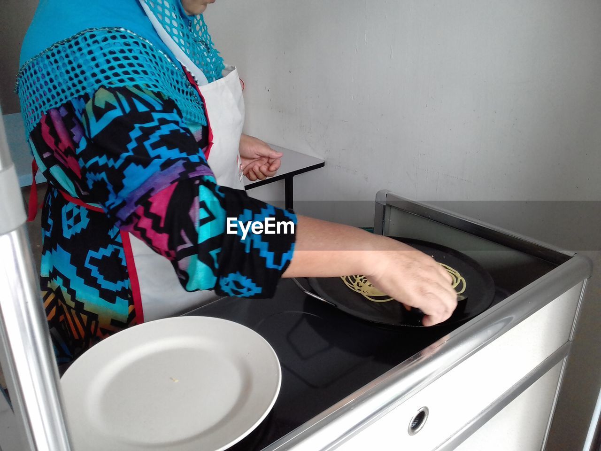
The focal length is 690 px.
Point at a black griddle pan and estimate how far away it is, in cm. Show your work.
Position in the image: (395, 308)
Endpoints: (317, 294), (494, 283)
Apparent span = sqrt((494 - 317)^2 + (294 - 283)^2) = 177 px
True span ≈ 27.8 cm
Distance from the camera = focal length * true span / apparent span = 690 * 27.8 / 177 = 108.4 cm
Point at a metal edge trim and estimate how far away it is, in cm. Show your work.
Position in the image: (481, 229)
Endpoints: (379, 191), (568, 257)
Apparent span = sqrt((568 - 379)^2 + (257 - 191)^2) = 200 px
True span ≈ 37.0 cm
Distance from the camera = focal length * true span / apparent span = 690 * 37.0 / 200 = 127.7 cm
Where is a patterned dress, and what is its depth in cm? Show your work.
Position in the image: (145, 201)
Endpoints: (34, 129), (270, 295)
Apparent span = sqrt((270 - 34)^2 + (295 - 129)^2) = 289 px
True span ≈ 37.6 cm
Distance from the camera = focal length * true span / apparent span = 690 * 37.6 / 289 = 89.8 cm
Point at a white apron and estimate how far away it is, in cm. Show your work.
Position in the image: (227, 173)
Endpoints: (147, 320), (237, 71)
Apparent span = sqrt((237 - 147)^2 + (320 - 71)^2) = 265 px
True span ≈ 44.9 cm
Distance from the camera = focal length * true span / apparent span = 690 * 44.9 / 265 = 116.9 cm
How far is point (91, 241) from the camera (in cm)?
108.8
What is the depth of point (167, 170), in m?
0.86
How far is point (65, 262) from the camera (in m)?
1.10
